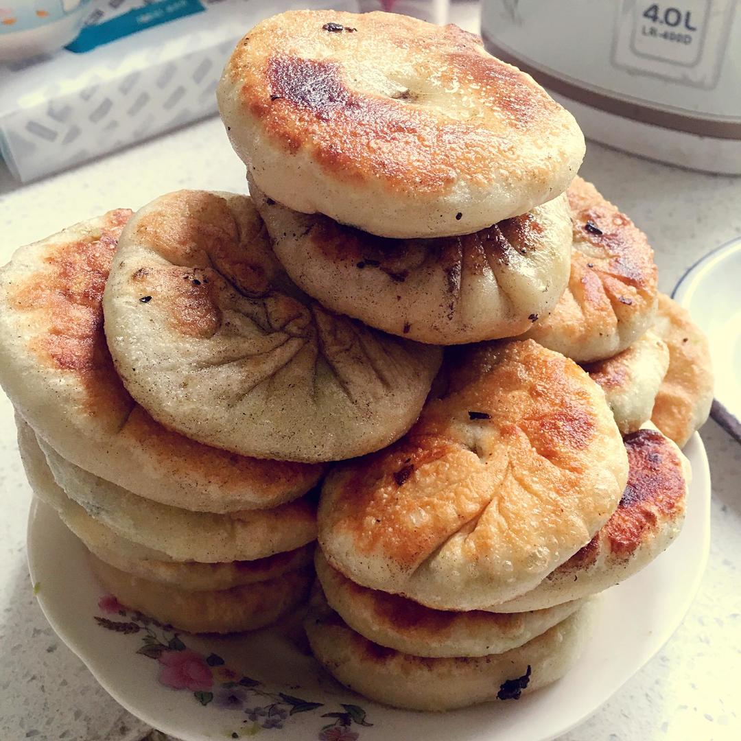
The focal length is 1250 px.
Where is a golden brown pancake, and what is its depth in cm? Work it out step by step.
Pixel: (392, 123)
Opposite edges: (220, 84), (579, 165)
Size in pixels = sqrt((579 - 220)**2 + (165 - 84)**2) = 368 px
Physical size ~ 9.8 cm
Distance = focal length * physical size / size in pixels = 1250 * 9.8 / 368 = 33.3 cm
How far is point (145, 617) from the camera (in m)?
0.384
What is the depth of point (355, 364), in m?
0.352
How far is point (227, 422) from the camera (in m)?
0.335
